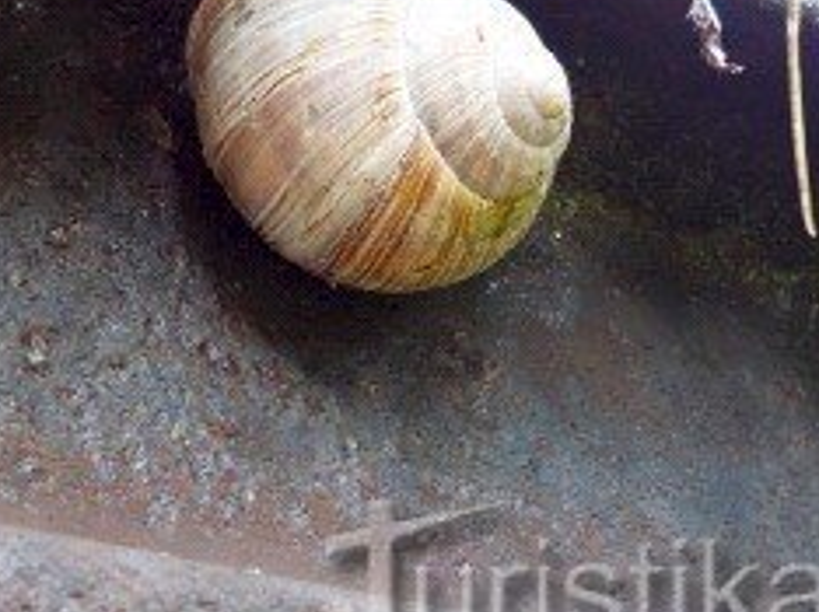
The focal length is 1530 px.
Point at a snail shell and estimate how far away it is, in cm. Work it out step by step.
Location: (372, 113)
Endpoints: (201, 5), (537, 211)
Apparent size = sqrt((537 - 201)^2 + (211 - 5)^2) = 394 px
Real size ≈ 4.0 cm
Distance from the camera = focal length * real size / apparent size = 1530 * 4.0 / 394 = 15.5 cm
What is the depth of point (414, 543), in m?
0.17
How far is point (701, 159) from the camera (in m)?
0.20
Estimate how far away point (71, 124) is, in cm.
16.6
